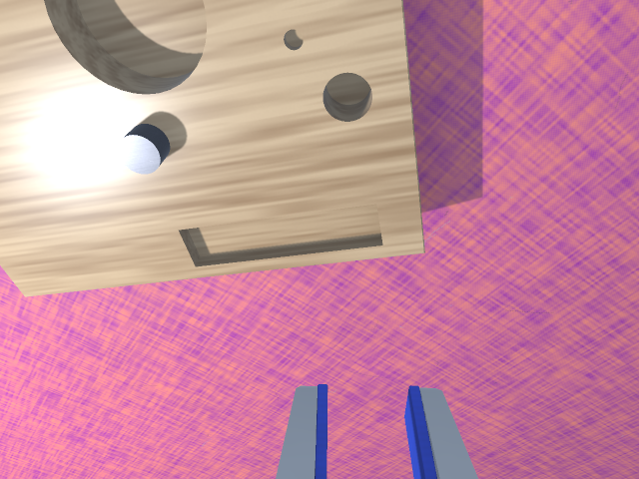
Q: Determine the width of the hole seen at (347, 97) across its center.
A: 2 centimetres.
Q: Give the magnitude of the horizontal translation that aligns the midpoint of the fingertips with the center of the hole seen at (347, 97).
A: 5 centimetres.
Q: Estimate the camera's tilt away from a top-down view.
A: 37°.
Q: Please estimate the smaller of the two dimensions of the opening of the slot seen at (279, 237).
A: 2 centimetres.
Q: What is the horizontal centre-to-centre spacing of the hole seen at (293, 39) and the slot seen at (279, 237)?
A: 8 centimetres.
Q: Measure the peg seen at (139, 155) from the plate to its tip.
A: 1 centimetre.
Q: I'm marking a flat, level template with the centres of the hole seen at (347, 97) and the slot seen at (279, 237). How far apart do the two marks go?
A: 7 centimetres.
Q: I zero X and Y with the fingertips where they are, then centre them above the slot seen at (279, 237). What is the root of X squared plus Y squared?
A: 4 centimetres.
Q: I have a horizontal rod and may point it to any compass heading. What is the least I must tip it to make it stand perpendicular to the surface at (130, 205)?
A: 90°.
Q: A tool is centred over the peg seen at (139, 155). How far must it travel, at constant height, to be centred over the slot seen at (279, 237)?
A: 7 centimetres.
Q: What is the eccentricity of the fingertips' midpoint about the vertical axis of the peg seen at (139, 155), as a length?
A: 9 centimetres.
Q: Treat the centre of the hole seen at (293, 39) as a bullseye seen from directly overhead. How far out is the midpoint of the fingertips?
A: 7 centimetres.
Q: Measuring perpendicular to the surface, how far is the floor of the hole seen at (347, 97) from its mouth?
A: 2 centimetres.
